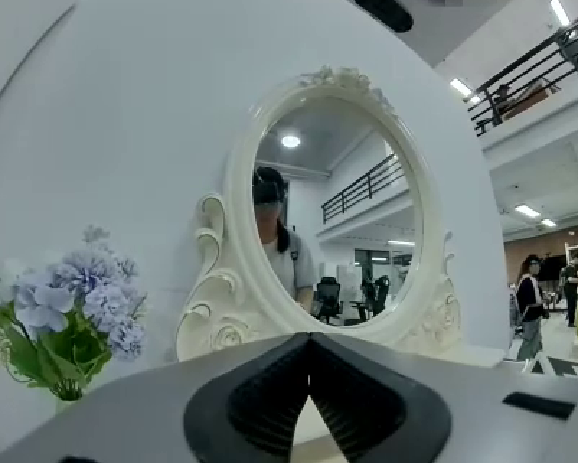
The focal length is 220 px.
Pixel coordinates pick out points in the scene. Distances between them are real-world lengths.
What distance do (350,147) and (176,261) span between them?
1.630 ft

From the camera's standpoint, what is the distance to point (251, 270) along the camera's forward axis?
1.168ft

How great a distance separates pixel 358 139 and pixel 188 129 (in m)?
0.434

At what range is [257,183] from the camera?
42.1cm

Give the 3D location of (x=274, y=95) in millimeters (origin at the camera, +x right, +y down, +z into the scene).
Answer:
(-36, -300, 433)

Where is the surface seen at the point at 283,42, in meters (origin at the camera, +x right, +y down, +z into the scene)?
(-0.027, -0.552, 0.514)

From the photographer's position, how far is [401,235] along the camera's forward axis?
1.730 feet

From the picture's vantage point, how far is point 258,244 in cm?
37.2

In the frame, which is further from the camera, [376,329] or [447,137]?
[447,137]

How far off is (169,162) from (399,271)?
1.813 ft

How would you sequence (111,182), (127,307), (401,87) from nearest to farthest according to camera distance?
(127,307)
(111,182)
(401,87)

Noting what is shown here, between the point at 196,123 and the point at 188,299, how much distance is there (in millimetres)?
336

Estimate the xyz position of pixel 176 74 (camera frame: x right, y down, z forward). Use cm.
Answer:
(-26.6, -35.8, 40.8)

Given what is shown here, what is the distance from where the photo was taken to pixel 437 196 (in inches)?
21.41

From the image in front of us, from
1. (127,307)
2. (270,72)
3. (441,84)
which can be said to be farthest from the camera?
(441,84)

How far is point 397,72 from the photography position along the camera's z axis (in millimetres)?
697

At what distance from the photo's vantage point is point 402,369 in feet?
0.204

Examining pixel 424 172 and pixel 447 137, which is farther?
pixel 447 137

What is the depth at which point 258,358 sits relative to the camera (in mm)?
78

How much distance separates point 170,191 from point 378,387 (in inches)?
15.98

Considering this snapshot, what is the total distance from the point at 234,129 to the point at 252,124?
3.9 centimetres

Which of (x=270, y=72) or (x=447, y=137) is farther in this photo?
(x=447, y=137)

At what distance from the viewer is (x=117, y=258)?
9.53 inches
